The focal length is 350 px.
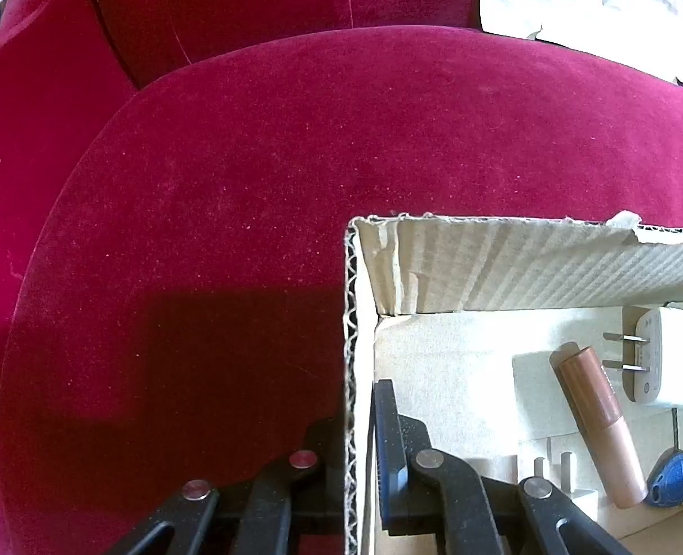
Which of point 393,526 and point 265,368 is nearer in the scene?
point 393,526

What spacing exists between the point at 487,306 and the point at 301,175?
118 millimetres

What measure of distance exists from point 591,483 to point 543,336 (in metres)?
0.07

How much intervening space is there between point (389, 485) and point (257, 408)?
77 mm

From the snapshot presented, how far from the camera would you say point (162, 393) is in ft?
0.46

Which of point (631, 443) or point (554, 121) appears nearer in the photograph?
point (631, 443)

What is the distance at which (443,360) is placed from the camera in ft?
0.42

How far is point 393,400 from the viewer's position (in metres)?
0.10

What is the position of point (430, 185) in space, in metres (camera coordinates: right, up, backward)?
(0.045, 0.047, -0.169)

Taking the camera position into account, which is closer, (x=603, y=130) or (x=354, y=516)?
(x=354, y=516)

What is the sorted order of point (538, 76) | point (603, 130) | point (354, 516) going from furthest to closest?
1. point (538, 76)
2. point (603, 130)
3. point (354, 516)

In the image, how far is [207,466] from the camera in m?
0.12

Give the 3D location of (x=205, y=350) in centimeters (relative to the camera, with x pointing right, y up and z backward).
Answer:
(-6.2, -3.2, -14.6)

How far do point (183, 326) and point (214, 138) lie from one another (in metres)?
0.13

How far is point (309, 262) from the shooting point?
6.22 inches

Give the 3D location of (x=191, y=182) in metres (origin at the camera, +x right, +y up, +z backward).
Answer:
(-0.093, 0.060, -0.197)

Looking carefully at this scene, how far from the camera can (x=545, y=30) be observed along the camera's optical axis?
0.23m

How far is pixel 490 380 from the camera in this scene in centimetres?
12.1

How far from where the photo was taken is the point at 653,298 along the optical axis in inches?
4.37

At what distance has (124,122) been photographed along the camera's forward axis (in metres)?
0.26

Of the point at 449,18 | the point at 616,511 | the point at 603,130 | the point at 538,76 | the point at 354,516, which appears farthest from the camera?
the point at 449,18

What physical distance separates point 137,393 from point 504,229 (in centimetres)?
16.8
